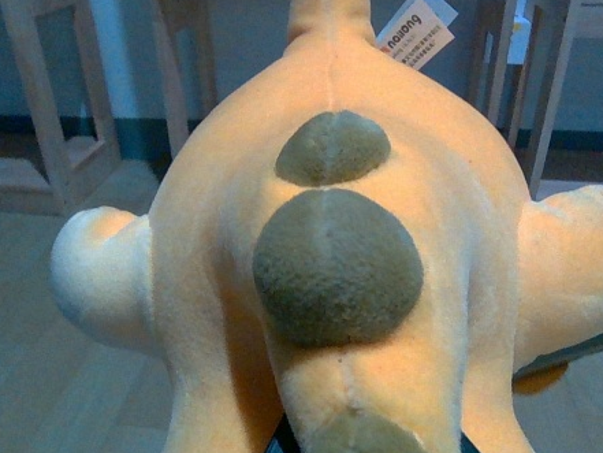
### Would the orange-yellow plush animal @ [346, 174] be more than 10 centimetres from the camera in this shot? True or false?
False.

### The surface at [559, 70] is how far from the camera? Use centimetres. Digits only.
99.5

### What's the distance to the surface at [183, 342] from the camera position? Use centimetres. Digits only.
11.7

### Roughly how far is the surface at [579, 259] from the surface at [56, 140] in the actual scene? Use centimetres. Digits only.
123.8

